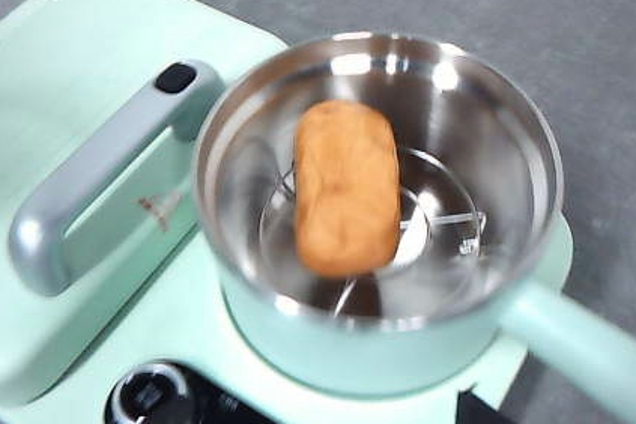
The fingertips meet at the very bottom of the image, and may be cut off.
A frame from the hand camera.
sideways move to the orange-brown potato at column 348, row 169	right 0.011 m
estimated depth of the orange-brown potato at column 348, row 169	0.294 m
